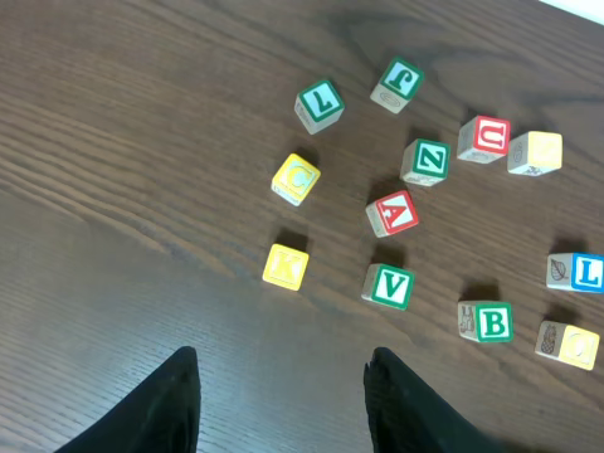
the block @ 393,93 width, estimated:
3 centimeters.
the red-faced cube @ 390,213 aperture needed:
4 centimeters.
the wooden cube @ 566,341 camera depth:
33 centimeters.
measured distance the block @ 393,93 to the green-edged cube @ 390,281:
16 centimeters.
